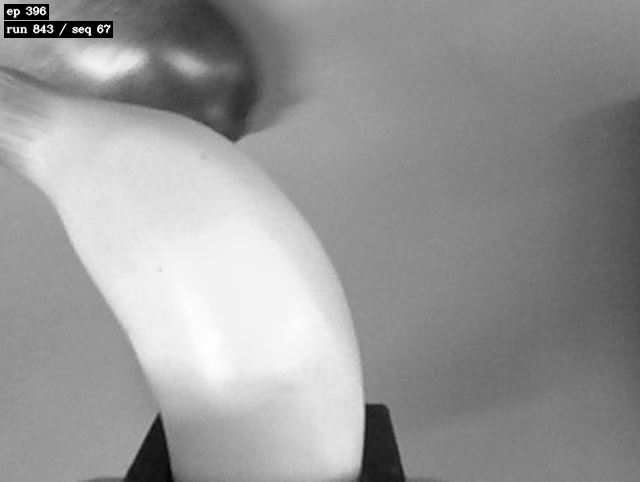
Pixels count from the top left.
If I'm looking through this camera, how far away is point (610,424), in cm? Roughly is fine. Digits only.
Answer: 37
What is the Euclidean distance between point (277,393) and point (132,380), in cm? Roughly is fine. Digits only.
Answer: 26
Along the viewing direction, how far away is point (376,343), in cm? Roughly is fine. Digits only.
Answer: 36
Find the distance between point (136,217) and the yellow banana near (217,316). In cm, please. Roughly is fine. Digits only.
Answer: 2
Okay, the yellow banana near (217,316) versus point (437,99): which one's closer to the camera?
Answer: yellow banana near (217,316)
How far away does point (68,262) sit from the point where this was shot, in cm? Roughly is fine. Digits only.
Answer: 35
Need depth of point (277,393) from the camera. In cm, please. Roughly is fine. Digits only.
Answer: 13
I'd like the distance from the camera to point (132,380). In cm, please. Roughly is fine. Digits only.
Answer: 37
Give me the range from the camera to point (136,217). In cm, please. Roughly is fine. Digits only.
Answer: 13
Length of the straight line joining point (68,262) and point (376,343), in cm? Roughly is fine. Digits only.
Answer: 15
